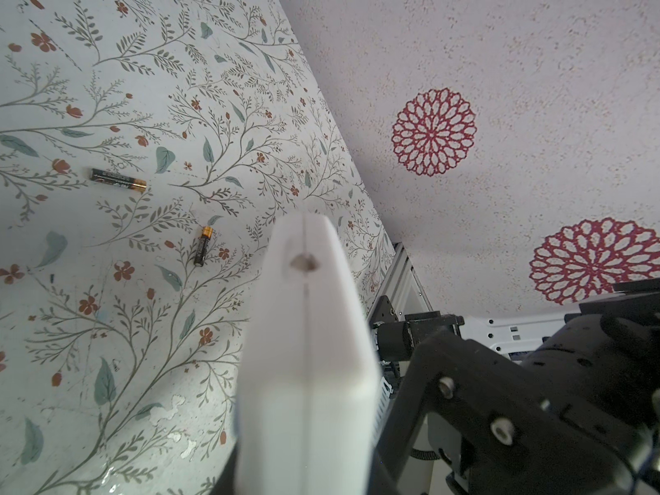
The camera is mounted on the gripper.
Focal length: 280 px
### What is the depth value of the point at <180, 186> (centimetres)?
29 cm from the camera.

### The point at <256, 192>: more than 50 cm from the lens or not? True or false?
False.

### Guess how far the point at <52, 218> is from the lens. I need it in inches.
I'd estimate 8 in.

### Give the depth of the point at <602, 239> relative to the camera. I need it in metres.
That's 0.60 m.

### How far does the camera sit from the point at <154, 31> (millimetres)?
Roughly 315 mm.

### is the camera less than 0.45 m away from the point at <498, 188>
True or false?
False.

